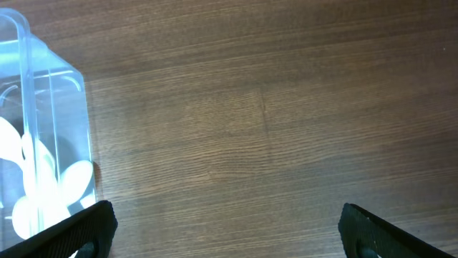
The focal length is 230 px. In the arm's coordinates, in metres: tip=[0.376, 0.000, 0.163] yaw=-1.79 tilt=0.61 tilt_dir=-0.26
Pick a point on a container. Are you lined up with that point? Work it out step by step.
Container: pixel (46, 189)
Going straight down, the gripper lands at: (223, 186)
Error right in the picture ≈ -0.184 m
Error up in the picture ≈ -0.005 m
Picture right, in the arm's axes = (cos(yaw), sin(yaw)) = (cos(-1.79), sin(-1.79)) = (-0.217, -0.976)
Picture up, in the arm's axes = (-sin(yaw), cos(yaw)) = (0.976, -0.217)
Move = error right · picture right + error up · picture up = -0.184 · (-0.217, -0.976) + (-0.005) · (0.976, -0.217) = (0.035, 0.181) m
Target = tip + move = (0.376, 0.000) + (0.035, 0.181) = (0.411, 0.181) m
Length of the move = √(0.035² + 0.181²) = 0.184 m
Lined up (within 0.02 m)? 0.184 ≥ 0.02, so no
